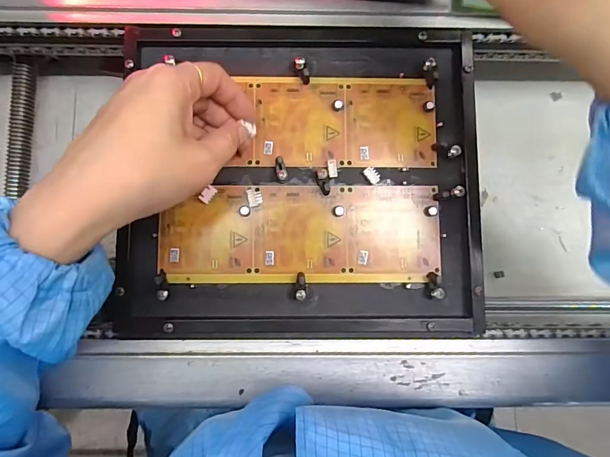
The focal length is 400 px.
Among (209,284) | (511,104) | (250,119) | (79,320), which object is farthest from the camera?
(511,104)

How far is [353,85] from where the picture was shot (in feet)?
1.030

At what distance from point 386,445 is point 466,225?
0.570 ft

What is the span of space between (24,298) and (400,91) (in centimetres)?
28.2

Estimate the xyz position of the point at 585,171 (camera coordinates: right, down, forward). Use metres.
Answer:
(0.140, -0.029, 0.208)

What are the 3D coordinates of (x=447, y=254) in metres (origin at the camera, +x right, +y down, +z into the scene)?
(0.109, 0.019, 0.318)

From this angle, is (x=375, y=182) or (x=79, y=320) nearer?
(x=79, y=320)

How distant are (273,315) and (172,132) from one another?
0.159 meters

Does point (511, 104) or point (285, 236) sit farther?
point (511, 104)

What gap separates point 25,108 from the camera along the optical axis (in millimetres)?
366

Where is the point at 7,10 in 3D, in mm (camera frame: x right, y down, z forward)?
(-230, -168, 288)

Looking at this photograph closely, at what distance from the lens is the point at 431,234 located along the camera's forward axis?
317mm

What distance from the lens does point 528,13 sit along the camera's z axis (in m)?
0.186

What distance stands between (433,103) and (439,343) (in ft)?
0.598

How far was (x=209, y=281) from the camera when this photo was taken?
30.5 centimetres

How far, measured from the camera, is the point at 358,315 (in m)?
0.313

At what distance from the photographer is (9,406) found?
8.25 inches

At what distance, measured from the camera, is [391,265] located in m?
0.316

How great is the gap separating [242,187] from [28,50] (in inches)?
9.06

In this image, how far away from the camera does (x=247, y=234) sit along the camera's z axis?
0.308 m

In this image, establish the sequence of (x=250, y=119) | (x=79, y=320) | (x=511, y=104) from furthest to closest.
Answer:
(x=511, y=104)
(x=250, y=119)
(x=79, y=320)

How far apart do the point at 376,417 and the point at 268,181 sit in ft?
0.572
